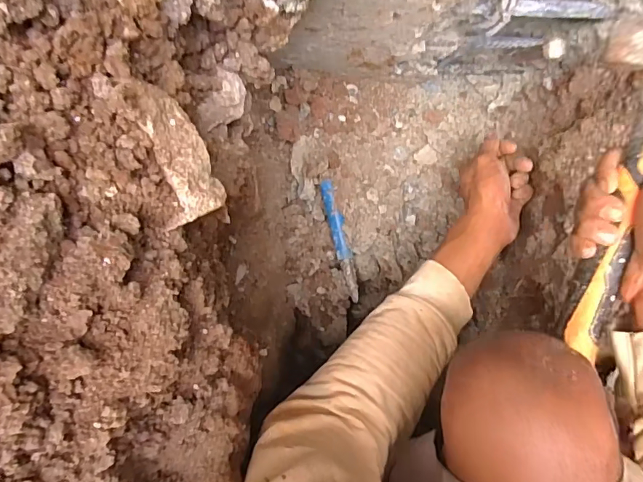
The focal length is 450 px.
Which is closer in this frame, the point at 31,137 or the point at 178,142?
the point at 31,137

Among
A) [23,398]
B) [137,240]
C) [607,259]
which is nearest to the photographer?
[23,398]

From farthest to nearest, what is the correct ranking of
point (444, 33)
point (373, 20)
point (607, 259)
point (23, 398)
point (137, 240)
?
point (444, 33), point (373, 20), point (607, 259), point (137, 240), point (23, 398)

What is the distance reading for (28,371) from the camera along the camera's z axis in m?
0.18

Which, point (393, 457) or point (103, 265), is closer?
point (103, 265)

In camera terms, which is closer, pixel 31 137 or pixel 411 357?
pixel 31 137

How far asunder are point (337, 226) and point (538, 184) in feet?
0.79

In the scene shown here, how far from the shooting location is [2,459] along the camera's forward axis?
6.79 inches

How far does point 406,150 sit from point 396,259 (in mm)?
141

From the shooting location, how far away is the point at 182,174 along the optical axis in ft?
0.76

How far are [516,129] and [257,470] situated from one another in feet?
1.61

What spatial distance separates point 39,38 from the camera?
0.20 meters

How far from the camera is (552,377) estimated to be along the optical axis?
0.25 metres

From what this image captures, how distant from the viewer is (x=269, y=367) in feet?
1.39

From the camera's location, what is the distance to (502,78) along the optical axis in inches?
22.11

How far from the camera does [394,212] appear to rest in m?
0.54

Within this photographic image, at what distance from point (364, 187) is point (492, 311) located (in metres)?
0.23

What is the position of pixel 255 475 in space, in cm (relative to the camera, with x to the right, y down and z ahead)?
(-4.1, 14.8, 28.6)

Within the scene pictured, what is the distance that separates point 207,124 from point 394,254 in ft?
0.93

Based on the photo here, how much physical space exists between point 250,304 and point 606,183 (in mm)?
325

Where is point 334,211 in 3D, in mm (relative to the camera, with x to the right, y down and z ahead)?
(17, -35, 528)

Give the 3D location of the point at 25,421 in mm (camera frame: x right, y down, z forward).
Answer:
(-112, 69, 176)

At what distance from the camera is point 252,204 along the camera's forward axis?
41.0 cm
